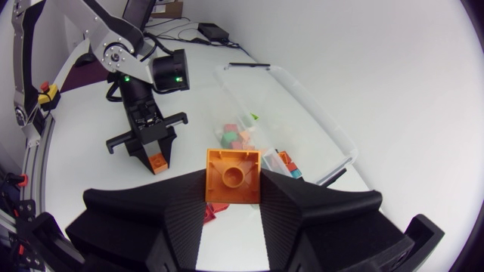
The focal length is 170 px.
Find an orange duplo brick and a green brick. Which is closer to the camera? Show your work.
Orange duplo brick: pixel (232, 186), depth ≈ 9.5 cm
Green brick: pixel (229, 137), depth ≈ 35.9 cm
Depths: 9.5 < 35.9
Answer: orange duplo brick
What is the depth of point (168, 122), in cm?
30.5
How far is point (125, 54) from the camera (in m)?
0.196
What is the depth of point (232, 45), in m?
0.891
